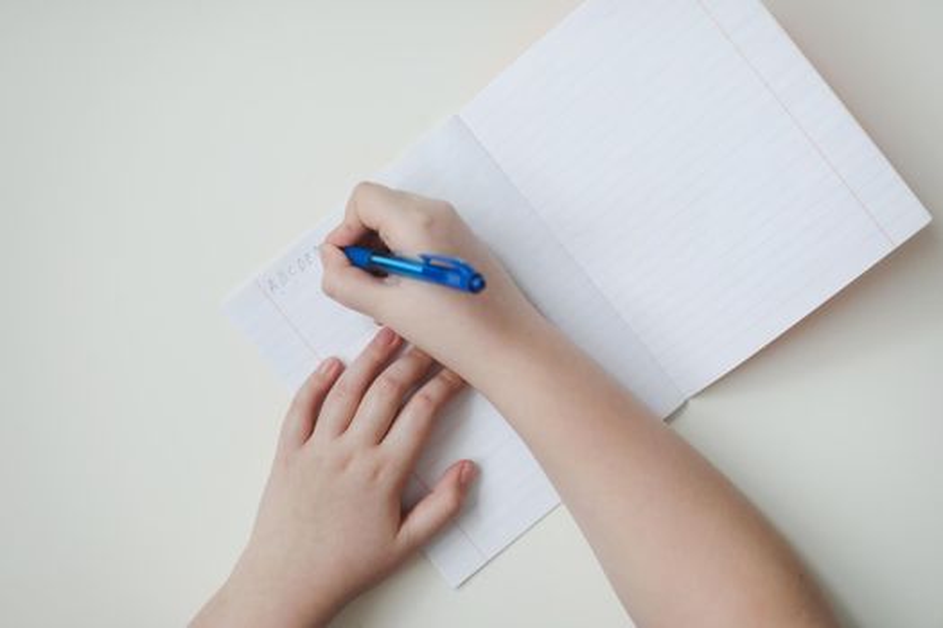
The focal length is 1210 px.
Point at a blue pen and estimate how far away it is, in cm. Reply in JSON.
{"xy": [419, 268], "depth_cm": 64.1}
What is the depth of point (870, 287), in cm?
70.4
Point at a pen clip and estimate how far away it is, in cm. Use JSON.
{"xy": [457, 268], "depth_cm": 63.2}
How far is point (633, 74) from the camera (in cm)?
69.0
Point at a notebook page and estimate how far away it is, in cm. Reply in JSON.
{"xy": [467, 420], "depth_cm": 71.1}
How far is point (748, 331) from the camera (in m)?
0.694
